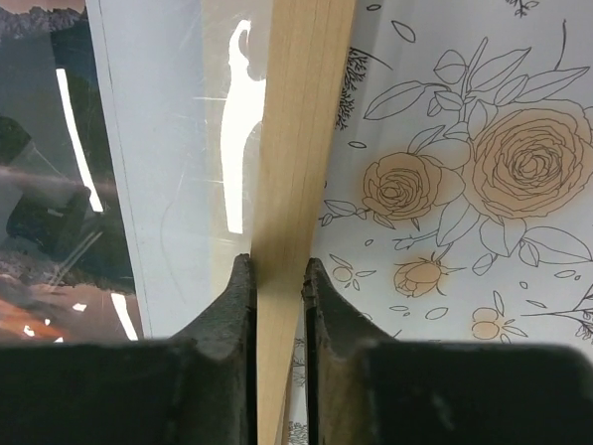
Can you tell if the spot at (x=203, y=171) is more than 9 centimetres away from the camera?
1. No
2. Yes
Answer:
2
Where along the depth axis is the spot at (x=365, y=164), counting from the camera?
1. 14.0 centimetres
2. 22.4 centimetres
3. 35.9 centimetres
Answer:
1
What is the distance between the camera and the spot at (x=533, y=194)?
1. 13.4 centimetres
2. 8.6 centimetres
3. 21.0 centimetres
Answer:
1
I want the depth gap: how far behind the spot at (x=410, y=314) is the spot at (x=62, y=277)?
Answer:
2.6 centimetres
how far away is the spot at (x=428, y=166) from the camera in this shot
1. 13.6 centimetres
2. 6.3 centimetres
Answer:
1
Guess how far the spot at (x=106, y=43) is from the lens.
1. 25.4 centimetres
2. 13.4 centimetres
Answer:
2
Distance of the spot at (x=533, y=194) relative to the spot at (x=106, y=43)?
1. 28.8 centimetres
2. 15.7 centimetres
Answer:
2
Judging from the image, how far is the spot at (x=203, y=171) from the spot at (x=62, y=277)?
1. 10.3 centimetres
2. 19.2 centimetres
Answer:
1
